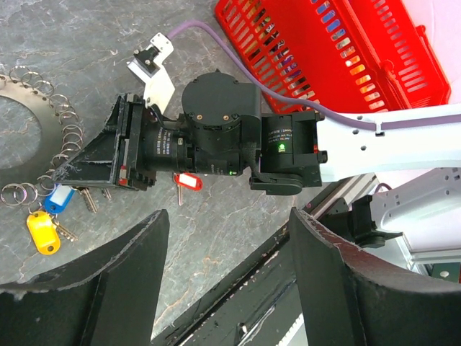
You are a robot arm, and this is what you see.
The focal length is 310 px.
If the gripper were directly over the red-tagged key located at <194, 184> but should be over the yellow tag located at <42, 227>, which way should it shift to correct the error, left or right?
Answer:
left
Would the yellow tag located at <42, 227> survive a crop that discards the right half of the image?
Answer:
yes
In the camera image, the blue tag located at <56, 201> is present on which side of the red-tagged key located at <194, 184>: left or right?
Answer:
left
